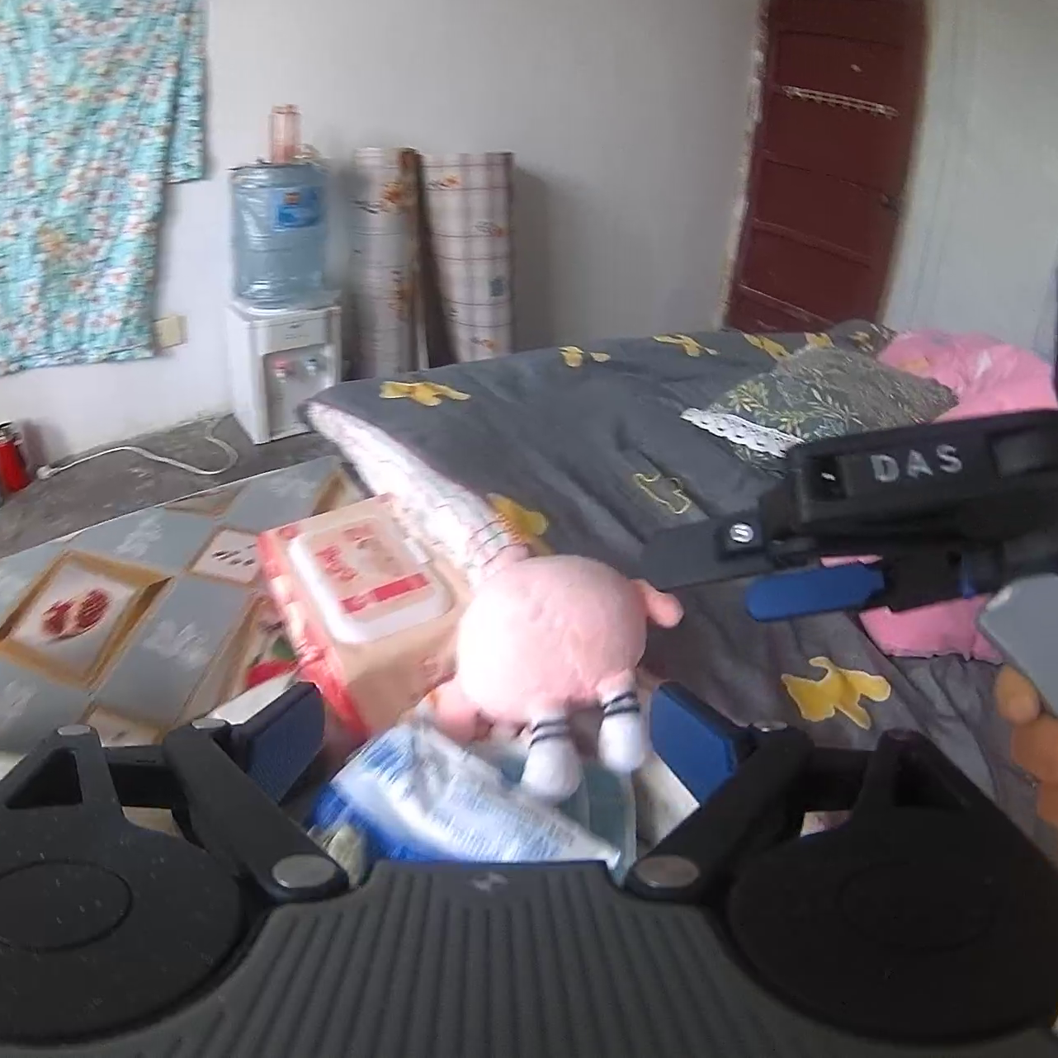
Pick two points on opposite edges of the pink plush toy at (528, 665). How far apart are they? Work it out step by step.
Real size ≈ 9.8 cm
Opposite edges: (456, 641), (637, 702)
Size in pixels = sqrt((637 - 456)^2 + (702 - 641)^2) = 191 px
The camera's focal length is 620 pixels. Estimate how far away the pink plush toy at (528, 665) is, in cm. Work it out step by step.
Depth = focal length * real size / size in pixels = 620 * 9.8 / 191 = 31.8 cm
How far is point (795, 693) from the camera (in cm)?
35.1
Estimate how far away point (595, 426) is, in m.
0.60
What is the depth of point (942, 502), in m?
0.12
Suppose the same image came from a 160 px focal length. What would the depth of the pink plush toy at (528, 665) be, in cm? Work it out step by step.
Depth = focal length * real size / size in pixels = 160 * 9.8 / 191 = 8.2 cm
